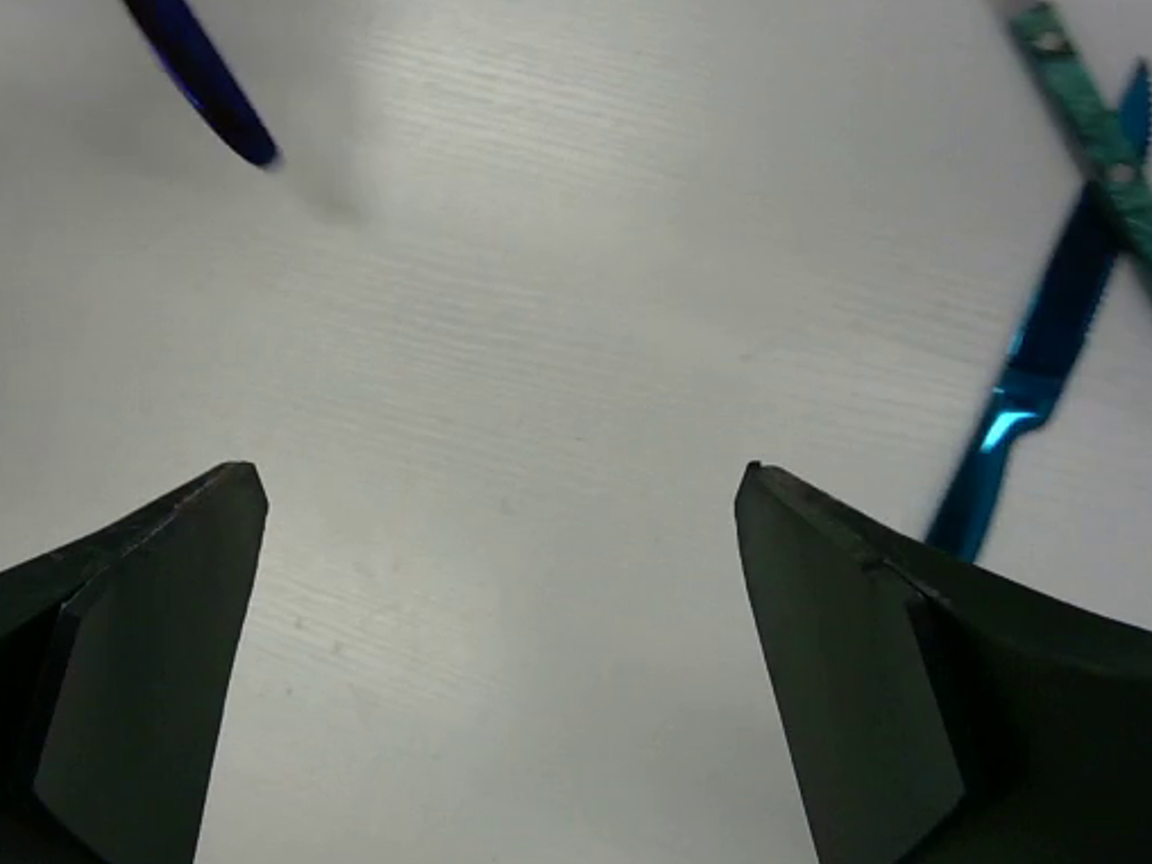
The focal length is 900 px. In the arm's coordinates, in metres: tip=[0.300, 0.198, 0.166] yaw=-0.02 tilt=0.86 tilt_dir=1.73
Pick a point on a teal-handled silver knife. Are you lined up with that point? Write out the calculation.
Teal-handled silver knife: at (1100, 125)
Spot straight below the gripper: (600, 414)
Error right in the picture ≈ 0.152 m
Error up in the picture ≈ 0.089 m
Picture right, in the arm's axes = (cos(yaw), sin(yaw)) = (cos(-0.02), sin(-0.02)) = (1.000, -0.020)
Picture up, in the arm's axes = (-sin(yaw), cos(yaw)) = (0.020, 1.000)
Move = error right × picture right + error up × picture up = 0.152 × (1.000, -0.020) + 0.089 × (0.020, 1.000) = (0.154, 0.086) m
New position = tip + move = (0.300, 0.198) + (0.154, 0.086) = (0.454, 0.284) m
Distance to move = √(0.154² + 0.086²) = 0.176 m
Lined up (within 0.02 m)? 0.176 ≥ 0.02, so no
